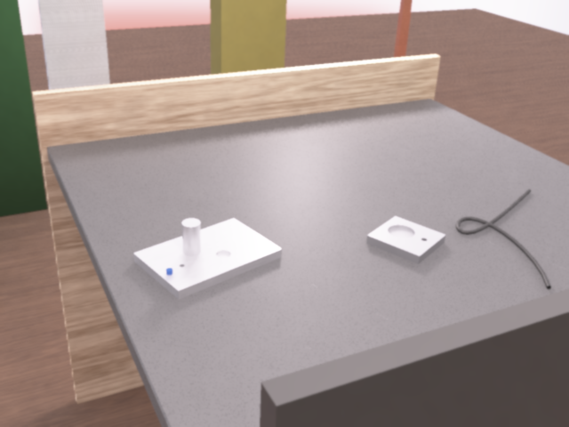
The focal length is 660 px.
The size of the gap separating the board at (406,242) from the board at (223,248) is 14 centimeters.
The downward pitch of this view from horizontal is 28°.
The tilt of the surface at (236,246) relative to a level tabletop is 0°.
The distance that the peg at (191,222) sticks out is 5 centimeters.
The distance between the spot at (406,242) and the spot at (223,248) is 28 centimeters.
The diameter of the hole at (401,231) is 4 centimeters.
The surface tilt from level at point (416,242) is 1°.
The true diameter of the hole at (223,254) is 2 centimeters.
